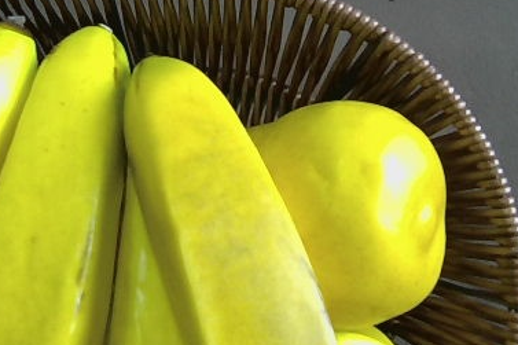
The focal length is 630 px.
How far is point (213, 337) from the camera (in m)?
0.165
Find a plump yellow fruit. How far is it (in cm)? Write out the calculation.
Pixel: (356, 172)
Endpoints: (326, 103), (414, 306)
Size in pixels = sqrt((414 - 326)**2 + (306 - 103)**2) = 221 px
True size ~ 7.2 cm
Depth = focal length * true size / size in pixels = 630 * 7.2 / 221 = 20.5 cm
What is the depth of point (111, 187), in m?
0.199
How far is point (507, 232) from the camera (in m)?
0.218
